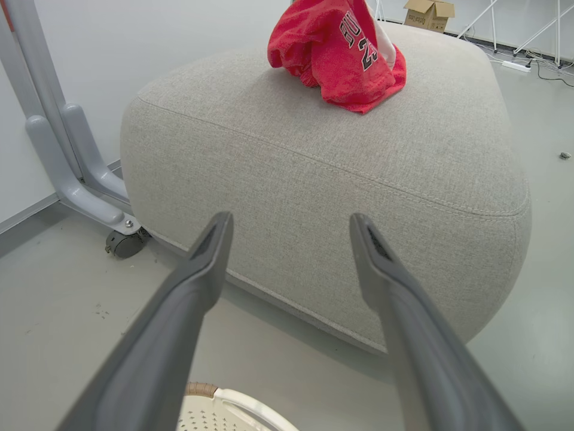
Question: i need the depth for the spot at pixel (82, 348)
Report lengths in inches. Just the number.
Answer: 17.4

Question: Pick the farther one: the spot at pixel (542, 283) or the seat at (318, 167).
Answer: spot at pixel (542, 283)

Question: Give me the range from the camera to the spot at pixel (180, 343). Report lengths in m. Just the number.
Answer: 0.067

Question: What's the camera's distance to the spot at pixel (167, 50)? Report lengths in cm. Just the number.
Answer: 69.3

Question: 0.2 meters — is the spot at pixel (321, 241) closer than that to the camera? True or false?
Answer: False.

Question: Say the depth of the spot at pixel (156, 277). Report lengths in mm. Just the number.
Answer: 548

